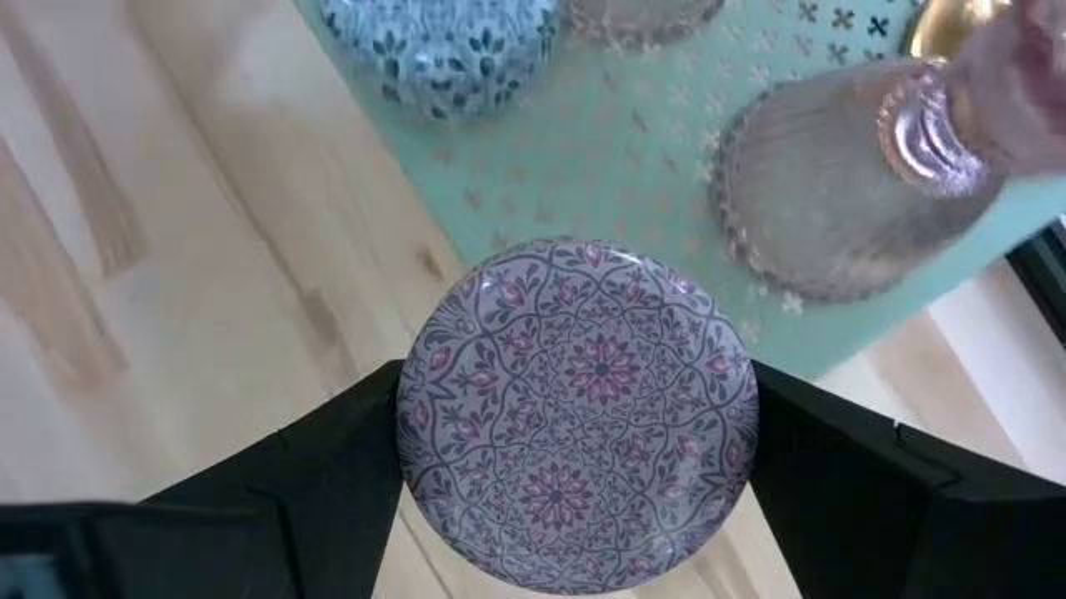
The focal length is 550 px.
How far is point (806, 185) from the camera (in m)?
0.143
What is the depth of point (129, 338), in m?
0.303
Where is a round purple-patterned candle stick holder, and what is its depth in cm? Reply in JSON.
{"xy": [578, 401], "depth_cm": 8.8}
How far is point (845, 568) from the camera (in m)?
0.074
